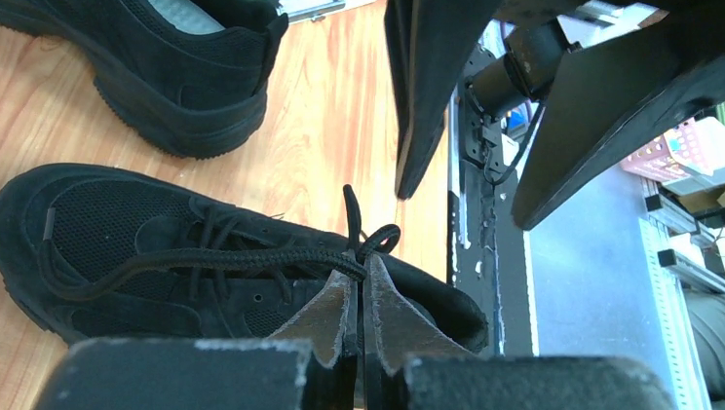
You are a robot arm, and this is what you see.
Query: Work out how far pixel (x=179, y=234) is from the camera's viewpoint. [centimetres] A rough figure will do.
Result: The camera is 21 centimetres from pixel (x=179, y=234).
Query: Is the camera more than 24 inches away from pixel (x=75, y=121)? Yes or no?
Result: No.
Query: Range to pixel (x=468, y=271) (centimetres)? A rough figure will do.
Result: Approximately 44 centimetres.
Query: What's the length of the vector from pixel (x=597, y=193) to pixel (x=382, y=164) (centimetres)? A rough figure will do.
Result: Around 44 centimetres.
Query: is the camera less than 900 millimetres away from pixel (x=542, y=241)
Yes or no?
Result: Yes.
